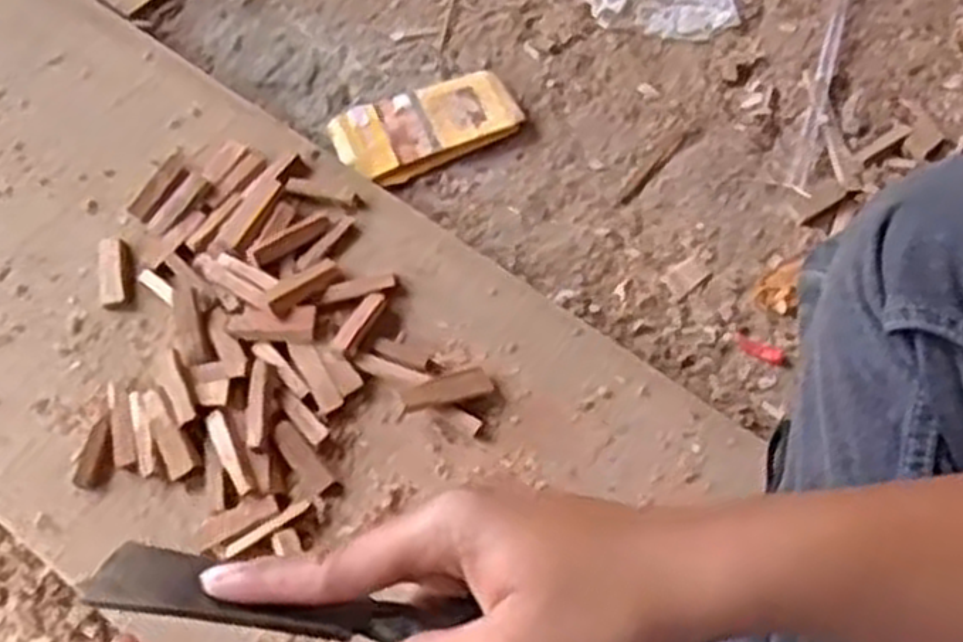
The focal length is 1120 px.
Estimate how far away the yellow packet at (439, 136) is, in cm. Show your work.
Edge pixels: (341, 163), (508, 89)
True span ≈ 12.6 cm
Span in the image = √((508 − 341)² + (163 − 89)²) = 183 px
Distance = focal length × true span ÷ span in the image = 1120 × 12.6 ÷ 183 = 77.1 cm
